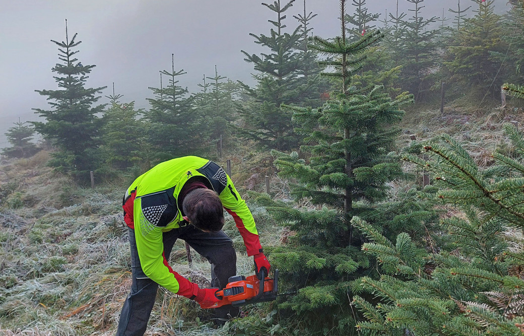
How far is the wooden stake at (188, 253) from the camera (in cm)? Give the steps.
Opposite edges: (186, 242), (190, 265)
Real size ~ 32.1 cm
Size in the image = sqrt((190 - 186)**2 + (265 - 242)**2) = 23 px
Focal length ~ 320 px
Depth = focal length * real size / size in the image = 320 * 32.1 / 23 = 446.6 cm
